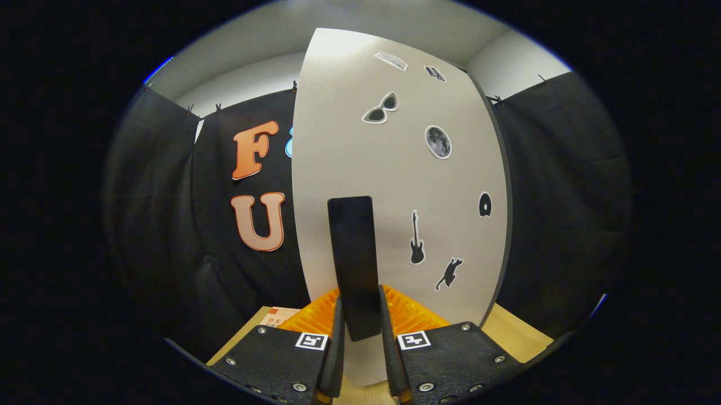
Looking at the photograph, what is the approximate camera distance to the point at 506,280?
34.30 inches

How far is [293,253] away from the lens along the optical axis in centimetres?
75.3

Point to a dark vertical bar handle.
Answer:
[352, 247]

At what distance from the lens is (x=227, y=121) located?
734mm

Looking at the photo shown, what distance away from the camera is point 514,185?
0.867 meters

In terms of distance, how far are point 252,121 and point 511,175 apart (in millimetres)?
1563

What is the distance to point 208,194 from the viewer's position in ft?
2.321

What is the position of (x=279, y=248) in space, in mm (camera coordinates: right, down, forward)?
(-383, 197, 749)

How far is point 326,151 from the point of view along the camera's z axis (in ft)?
0.528

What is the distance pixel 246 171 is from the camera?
73.9cm

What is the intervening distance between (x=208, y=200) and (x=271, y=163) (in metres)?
0.432

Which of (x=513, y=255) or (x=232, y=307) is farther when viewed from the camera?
(x=513, y=255)

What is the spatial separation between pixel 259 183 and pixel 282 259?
1.360 ft

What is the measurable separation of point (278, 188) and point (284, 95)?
63.1cm

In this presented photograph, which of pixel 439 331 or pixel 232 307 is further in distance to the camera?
pixel 232 307

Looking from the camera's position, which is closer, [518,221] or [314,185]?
[314,185]

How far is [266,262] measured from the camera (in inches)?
29.51

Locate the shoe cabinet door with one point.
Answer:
(361,140)

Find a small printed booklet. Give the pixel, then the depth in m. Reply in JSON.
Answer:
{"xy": [281, 313], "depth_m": 0.532}

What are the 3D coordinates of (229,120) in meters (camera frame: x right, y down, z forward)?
(-0.791, -0.601, 0.736)
